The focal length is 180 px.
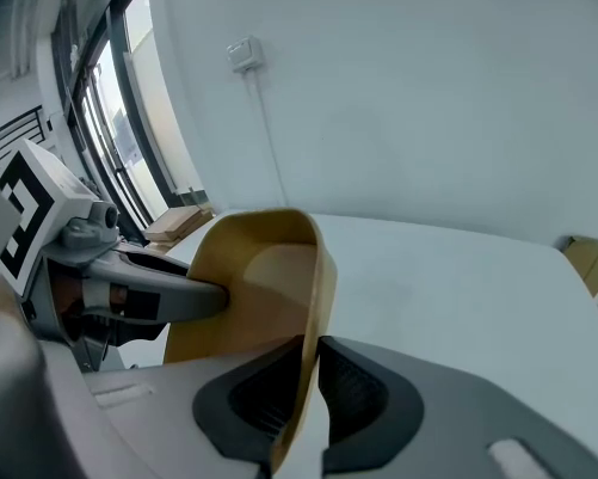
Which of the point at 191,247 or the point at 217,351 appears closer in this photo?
the point at 217,351

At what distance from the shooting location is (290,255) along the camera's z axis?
0.507 feet

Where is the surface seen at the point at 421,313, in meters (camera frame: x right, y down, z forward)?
(0.184, 0.111, 0.222)

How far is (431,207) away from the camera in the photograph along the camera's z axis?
434 millimetres

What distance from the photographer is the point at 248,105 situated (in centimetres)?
46.9

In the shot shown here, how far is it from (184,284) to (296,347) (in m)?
0.09

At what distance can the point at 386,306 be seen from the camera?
252 mm

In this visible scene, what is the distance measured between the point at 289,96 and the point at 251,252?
46.8 cm

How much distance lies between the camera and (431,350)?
176mm

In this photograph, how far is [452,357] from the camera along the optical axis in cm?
15.7

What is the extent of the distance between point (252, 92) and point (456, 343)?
0.72 meters

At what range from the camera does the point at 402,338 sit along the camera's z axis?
0.667ft

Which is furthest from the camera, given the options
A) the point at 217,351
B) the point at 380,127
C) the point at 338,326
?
the point at 380,127

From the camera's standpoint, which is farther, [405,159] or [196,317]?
[405,159]

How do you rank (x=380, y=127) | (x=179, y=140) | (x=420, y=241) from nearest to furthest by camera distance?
(x=420, y=241)
(x=380, y=127)
(x=179, y=140)

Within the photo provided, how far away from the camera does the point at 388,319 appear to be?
9.20 inches

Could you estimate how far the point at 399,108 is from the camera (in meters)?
0.33

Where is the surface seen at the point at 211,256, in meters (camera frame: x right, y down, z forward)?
(-0.078, 0.014, 0.154)

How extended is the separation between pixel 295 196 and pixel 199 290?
515 mm

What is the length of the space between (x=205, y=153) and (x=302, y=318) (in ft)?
2.36

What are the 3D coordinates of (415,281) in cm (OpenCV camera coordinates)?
(20.3, 7.2, 27.1)

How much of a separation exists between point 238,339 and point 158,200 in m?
1.99
